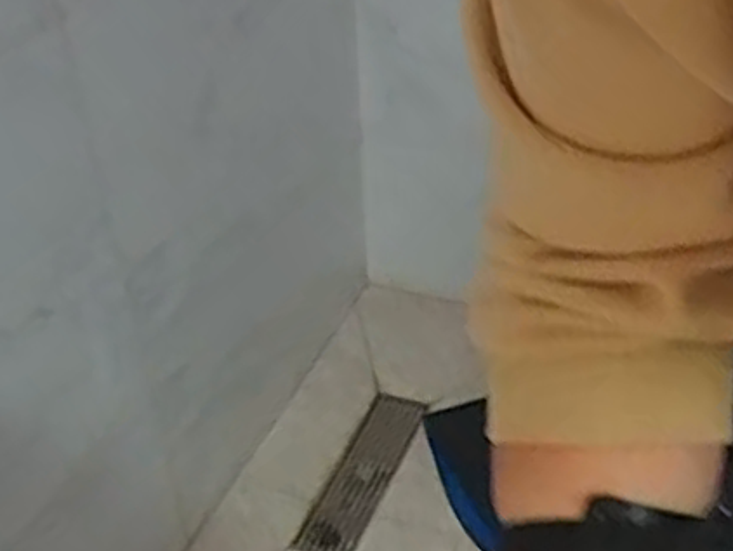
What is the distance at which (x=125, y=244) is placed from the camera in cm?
104.8

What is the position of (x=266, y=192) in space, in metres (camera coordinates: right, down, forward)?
(-0.116, -0.096, 1.288)

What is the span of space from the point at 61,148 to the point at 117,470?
343 millimetres

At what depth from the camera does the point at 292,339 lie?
56.02 inches

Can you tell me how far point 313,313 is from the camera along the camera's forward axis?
1.454m

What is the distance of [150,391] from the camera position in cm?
113.0

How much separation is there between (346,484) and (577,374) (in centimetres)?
101.0

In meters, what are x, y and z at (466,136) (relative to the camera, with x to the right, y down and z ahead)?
(0.152, -0.205, 1.595)

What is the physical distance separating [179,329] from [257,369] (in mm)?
217

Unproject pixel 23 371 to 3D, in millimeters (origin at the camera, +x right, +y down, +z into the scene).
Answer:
(-287, 83, 923)

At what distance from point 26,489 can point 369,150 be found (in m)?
0.711

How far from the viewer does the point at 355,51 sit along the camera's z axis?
1.425 m

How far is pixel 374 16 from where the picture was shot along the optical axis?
1.439 metres

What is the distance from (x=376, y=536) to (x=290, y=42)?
598 mm

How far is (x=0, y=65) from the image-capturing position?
840mm

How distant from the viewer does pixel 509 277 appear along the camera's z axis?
1.223 feet

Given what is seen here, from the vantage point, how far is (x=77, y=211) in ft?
3.203
